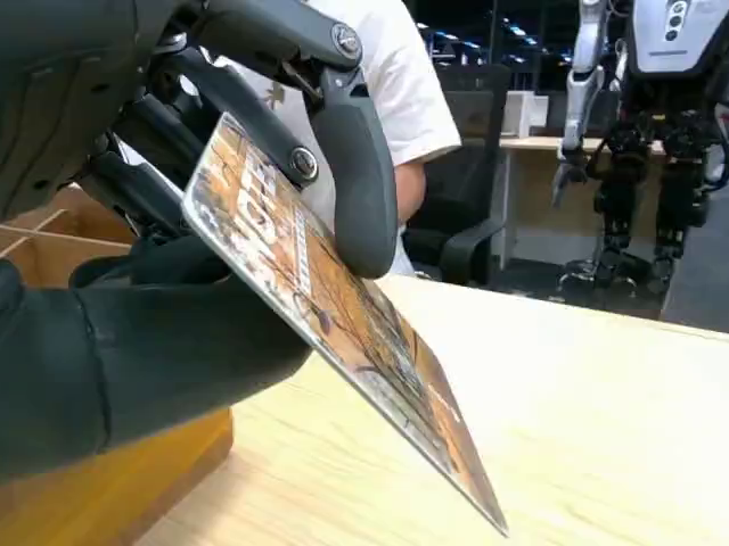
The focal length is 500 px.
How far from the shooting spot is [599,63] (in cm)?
196.1

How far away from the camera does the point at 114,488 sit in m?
0.20

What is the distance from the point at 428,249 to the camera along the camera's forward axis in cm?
117.8

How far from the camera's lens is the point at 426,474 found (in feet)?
0.91

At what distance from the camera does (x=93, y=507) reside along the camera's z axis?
0.643 ft

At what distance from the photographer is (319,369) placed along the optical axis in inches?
14.93

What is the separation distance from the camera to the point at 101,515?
0.20 metres

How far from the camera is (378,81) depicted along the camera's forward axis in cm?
78.6

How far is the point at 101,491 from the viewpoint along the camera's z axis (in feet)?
0.65
